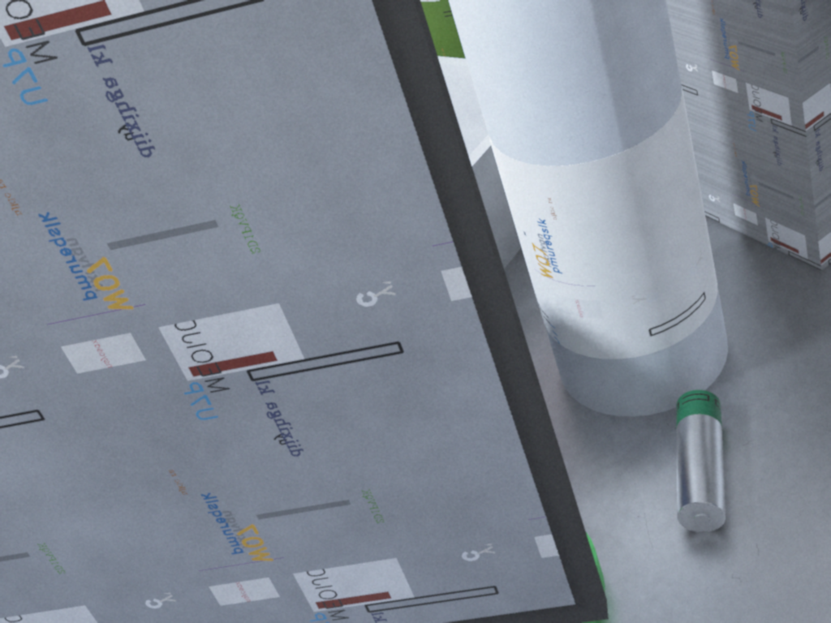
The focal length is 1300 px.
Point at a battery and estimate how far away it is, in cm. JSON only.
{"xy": [699, 461], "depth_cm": 58.8}
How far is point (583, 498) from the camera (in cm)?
61.9
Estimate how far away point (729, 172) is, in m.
0.706
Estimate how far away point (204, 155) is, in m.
0.319
